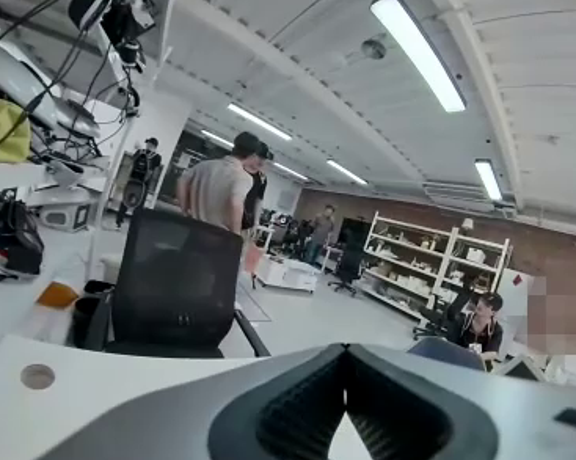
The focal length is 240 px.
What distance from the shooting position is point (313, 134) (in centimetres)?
446.8

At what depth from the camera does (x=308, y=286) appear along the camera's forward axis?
4.02 meters

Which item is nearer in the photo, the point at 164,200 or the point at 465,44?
the point at 465,44

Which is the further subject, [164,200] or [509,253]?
[164,200]

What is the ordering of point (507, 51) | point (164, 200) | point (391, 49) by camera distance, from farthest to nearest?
point (164, 200)
point (391, 49)
point (507, 51)

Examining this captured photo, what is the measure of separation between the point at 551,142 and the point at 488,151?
2.861ft

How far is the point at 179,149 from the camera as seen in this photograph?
4872mm

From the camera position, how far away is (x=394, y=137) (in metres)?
3.30

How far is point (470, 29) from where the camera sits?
1.03 m

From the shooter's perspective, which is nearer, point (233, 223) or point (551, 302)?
point (233, 223)

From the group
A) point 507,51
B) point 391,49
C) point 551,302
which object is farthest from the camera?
point 551,302

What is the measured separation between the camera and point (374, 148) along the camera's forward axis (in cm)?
389.6

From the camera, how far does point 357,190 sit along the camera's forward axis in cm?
535.3

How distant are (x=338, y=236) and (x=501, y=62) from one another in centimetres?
442.4

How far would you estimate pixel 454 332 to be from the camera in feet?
6.14

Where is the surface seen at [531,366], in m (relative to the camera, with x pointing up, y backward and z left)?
(-0.124, -0.121, -0.203)

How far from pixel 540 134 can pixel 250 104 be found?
14.809 feet

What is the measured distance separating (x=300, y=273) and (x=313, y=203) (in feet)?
7.05

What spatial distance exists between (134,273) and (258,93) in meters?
3.73

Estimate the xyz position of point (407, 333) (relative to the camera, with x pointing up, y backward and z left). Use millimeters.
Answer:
(-1660, -3225, -1816)

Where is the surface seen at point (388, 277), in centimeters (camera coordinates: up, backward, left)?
(-100.9, -461.0, -208.1)

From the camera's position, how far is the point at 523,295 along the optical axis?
2479mm

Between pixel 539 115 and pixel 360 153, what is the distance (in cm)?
322.3
